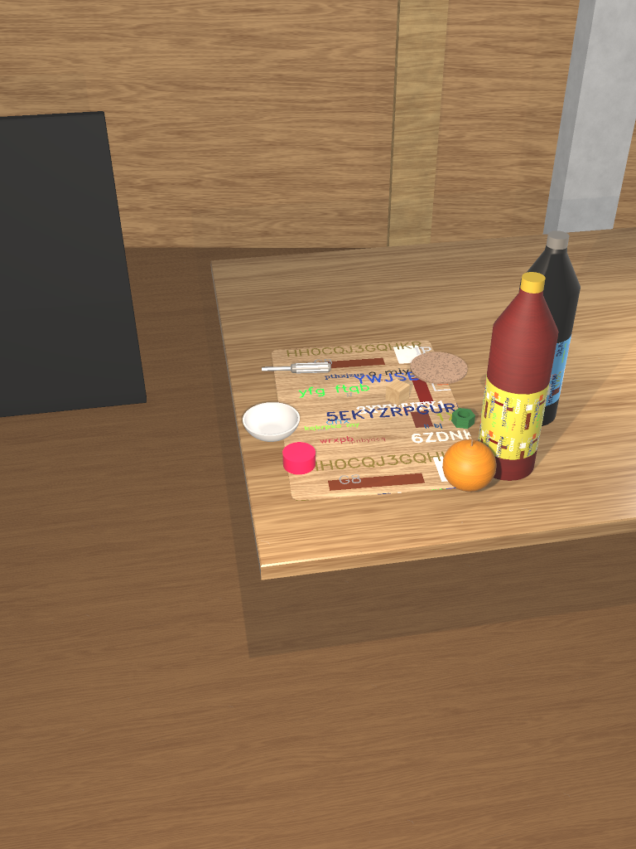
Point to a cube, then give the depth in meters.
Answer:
(397, 392), 1.428 meters

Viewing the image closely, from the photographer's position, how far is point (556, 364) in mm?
1328

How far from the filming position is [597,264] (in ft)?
6.125

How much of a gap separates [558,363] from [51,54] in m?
3.046

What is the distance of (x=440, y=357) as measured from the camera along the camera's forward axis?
155.5 centimetres

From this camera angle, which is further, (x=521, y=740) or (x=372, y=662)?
(x=372, y=662)

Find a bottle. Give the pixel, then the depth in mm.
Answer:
(518,380), 1180 mm

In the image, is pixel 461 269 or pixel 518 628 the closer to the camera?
pixel 461 269

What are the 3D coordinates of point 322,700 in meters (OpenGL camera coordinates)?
(0.011, -0.652, -2.046)

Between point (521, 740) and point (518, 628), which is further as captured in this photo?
point (518, 628)

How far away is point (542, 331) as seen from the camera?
1146 millimetres

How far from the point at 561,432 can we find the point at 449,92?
267.2cm

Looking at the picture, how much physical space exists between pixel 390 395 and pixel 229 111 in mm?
2651

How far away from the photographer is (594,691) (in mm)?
2060

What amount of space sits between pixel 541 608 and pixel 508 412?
1212 millimetres

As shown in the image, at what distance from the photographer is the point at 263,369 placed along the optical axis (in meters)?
1.516

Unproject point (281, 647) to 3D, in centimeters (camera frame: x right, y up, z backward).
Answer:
(-9.1, -56.1, -217.1)

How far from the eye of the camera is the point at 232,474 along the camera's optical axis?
8.933 ft

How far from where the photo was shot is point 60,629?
222.3cm
